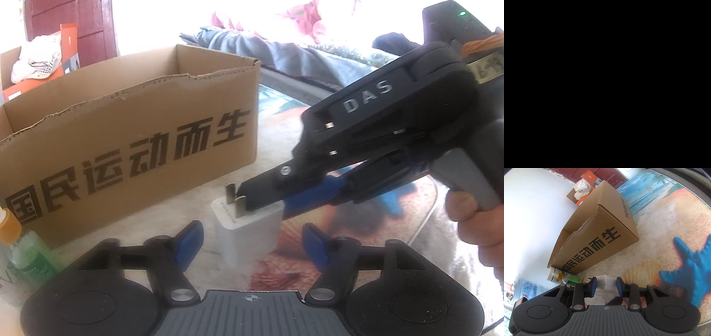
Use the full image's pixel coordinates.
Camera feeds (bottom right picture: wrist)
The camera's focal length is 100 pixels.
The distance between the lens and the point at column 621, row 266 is 19.9 cm.
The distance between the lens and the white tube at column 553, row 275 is 25.0 cm.
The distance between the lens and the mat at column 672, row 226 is 14.1 cm.
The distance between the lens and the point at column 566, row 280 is 26.6 cm.
